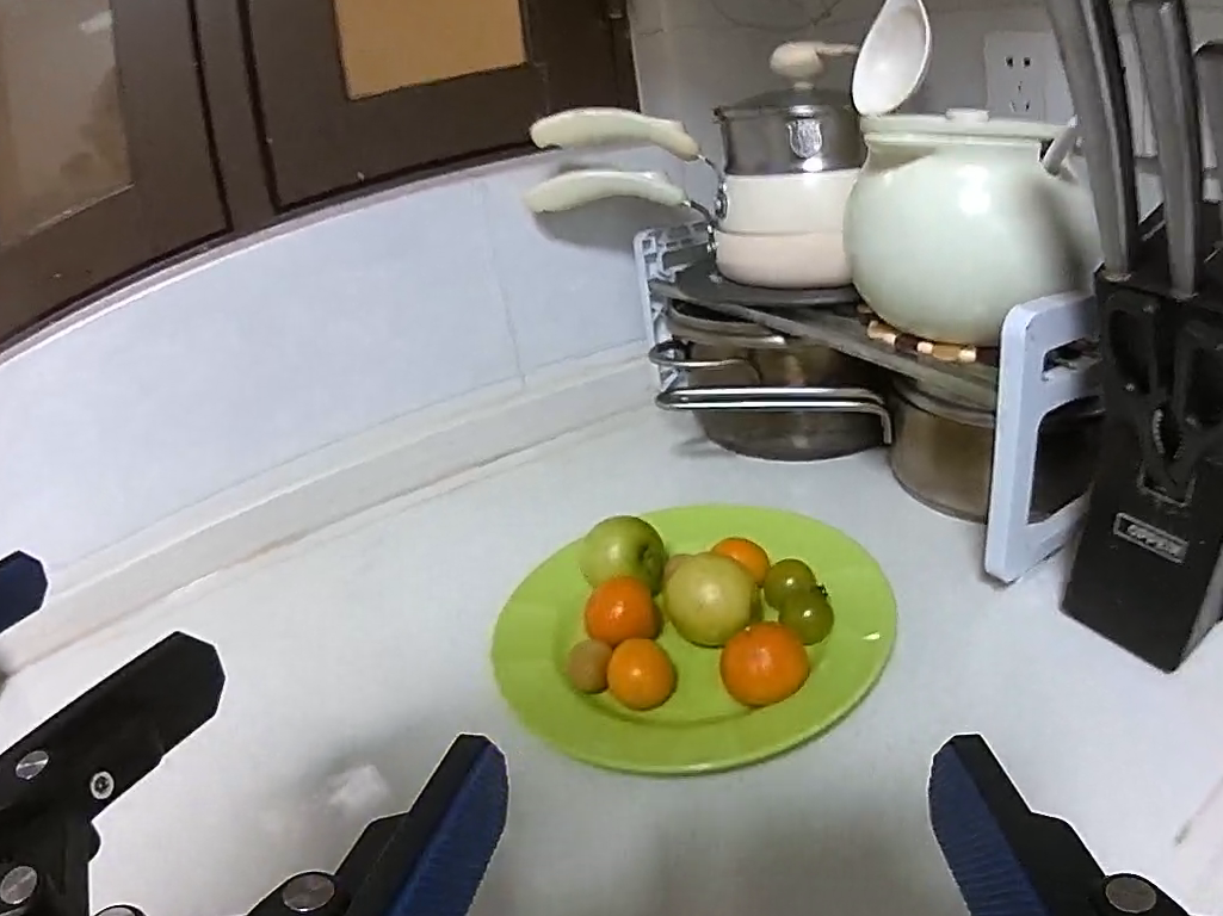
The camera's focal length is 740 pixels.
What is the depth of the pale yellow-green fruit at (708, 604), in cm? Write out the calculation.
True span ≈ 4.8 cm
Edges: (695, 644), (724, 557)
Span in the image = sqrt((724 - 695)^2 + (644 - 557)^2) = 92 px
Distance from the camera = focal length * true span / span in the image = 740 * 4.8 / 92 = 38.6 cm
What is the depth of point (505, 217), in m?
0.556
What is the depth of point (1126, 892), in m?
0.071
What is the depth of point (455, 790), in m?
0.094
